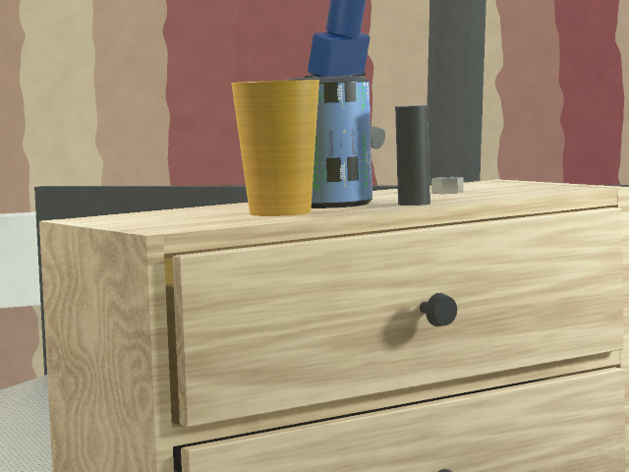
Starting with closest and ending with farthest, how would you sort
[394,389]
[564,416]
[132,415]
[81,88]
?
1. [132,415]
2. [394,389]
3. [564,416]
4. [81,88]

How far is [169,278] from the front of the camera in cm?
142.8

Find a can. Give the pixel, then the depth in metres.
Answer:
(342, 143), 1.387 metres

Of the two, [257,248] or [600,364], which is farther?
[600,364]

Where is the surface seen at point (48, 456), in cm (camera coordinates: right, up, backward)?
(-29.9, -24.8, -185.0)

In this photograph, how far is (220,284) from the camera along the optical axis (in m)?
1.241

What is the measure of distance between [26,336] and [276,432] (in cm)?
272.5

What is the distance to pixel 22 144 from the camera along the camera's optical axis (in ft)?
12.741

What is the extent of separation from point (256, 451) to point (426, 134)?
1.025 feet

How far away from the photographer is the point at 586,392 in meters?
1.467

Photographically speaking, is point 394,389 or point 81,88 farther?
point 81,88

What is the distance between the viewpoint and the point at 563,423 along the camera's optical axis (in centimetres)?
145.4

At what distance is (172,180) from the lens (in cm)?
399.6

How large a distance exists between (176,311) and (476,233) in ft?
0.945

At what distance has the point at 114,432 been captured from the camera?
128.5 cm

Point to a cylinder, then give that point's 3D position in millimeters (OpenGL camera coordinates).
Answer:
[413, 154], at (83, 68, -1386)

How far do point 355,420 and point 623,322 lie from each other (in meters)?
0.317

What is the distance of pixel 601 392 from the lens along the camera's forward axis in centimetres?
147.8

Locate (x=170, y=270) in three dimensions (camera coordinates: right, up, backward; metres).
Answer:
(-0.125, -0.030, -1.428)
